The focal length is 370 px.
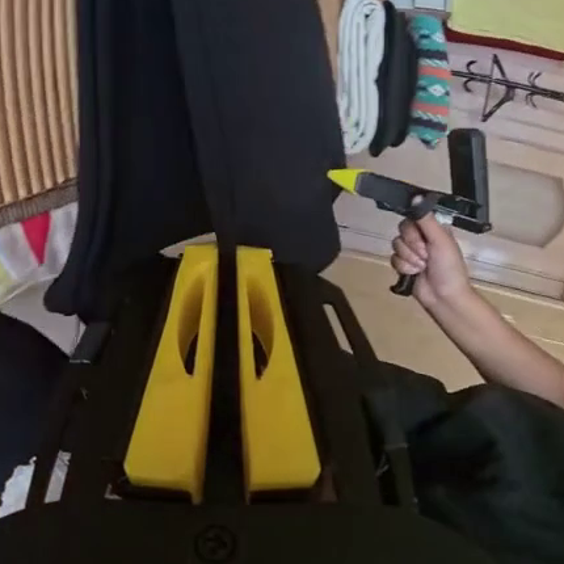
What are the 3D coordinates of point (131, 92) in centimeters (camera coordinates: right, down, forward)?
(-9.1, -11.8, 19.8)

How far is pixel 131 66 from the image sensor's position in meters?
0.192

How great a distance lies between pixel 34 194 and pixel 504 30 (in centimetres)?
227.2

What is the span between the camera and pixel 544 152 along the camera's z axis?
199.0 centimetres

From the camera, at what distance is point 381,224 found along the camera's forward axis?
8.871ft

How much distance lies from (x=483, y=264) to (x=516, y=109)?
44.36 inches

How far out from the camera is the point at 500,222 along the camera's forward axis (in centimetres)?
235.9

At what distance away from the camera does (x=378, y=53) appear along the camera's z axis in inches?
25.99

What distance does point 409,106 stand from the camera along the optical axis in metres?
0.862

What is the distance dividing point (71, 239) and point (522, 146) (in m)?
2.616

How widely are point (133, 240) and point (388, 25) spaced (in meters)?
0.720

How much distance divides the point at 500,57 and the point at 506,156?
0.632 m

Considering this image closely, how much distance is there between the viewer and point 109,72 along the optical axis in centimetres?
17.3

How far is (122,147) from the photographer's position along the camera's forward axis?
0.666 ft

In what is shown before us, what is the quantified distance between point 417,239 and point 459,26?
1904mm

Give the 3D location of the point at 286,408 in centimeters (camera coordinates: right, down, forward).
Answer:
(0.1, 2.6, 7.4)

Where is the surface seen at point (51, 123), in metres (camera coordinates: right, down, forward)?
(-0.121, -0.084, 0.160)

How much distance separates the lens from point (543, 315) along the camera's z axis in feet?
5.187
